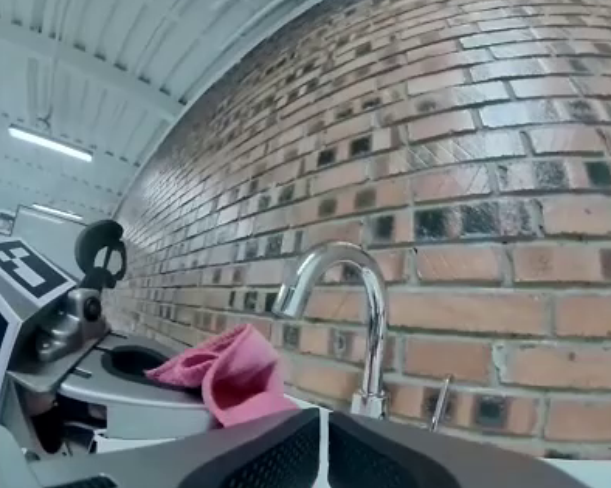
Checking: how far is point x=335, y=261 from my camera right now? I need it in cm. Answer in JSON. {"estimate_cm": 19.0}
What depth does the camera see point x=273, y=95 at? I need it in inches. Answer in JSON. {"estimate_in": 30.4}
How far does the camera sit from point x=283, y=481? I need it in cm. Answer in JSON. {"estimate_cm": 6.0}
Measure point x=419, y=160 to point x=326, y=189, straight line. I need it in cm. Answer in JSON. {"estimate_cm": 17.9}
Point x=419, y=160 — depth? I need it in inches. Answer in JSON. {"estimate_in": 14.1}
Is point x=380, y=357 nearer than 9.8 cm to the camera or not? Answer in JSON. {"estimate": false}
